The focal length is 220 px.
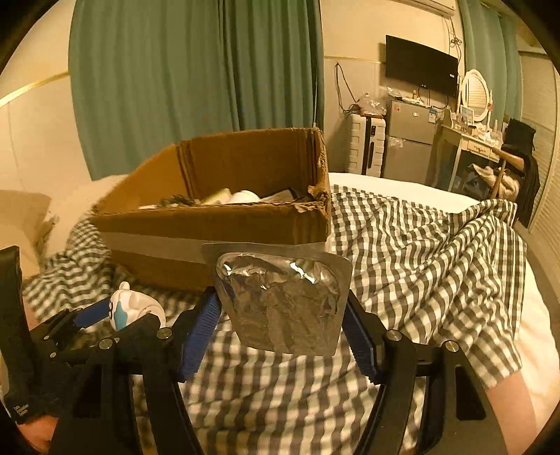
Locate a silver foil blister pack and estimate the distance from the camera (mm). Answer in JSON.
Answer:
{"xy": [283, 298], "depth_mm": 99}

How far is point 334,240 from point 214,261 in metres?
0.26

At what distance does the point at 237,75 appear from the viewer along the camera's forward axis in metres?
1.65

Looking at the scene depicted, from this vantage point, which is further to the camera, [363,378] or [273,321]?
[363,378]

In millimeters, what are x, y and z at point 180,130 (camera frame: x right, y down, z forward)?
(-670, -704, 1227)

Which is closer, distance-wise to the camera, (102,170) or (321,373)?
(321,373)

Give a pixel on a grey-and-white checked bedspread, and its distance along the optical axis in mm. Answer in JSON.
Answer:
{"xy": [420, 245], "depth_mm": 270}

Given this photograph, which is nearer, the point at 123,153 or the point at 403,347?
the point at 403,347

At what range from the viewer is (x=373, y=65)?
1.30 m

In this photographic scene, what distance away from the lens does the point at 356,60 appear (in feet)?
4.36

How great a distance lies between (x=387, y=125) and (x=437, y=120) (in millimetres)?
516

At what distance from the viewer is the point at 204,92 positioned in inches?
57.28

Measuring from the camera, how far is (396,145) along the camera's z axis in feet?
4.44

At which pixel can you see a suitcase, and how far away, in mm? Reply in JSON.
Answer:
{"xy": [366, 143], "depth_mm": 1421}

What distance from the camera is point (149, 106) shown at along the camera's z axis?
0.94m

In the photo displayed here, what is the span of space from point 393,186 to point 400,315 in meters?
0.35

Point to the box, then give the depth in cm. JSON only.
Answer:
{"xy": [209, 224], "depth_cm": 16.6}

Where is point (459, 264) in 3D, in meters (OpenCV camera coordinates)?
(0.233, 0.039, 0.206)

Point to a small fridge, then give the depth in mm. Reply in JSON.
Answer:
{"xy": [409, 139], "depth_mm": 1307}

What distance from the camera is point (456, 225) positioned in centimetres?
27.2

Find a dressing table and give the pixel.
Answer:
(465, 139)

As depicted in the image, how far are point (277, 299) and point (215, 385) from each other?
6.33 inches

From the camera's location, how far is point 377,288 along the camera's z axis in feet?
0.78
